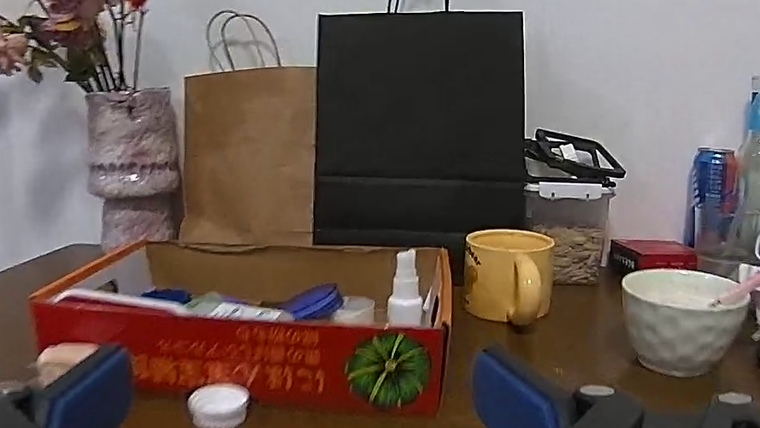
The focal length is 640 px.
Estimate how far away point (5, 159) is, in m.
1.048
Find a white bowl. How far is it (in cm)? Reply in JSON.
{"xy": [685, 328], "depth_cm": 43.2}
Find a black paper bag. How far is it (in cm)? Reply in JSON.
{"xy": [419, 126], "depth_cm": 73.6}
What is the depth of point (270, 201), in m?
0.835
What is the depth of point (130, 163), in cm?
84.2
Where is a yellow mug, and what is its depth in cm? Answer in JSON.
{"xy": [509, 286], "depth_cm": 59.9}
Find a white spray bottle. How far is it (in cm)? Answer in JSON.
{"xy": [405, 290], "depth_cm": 49.9}
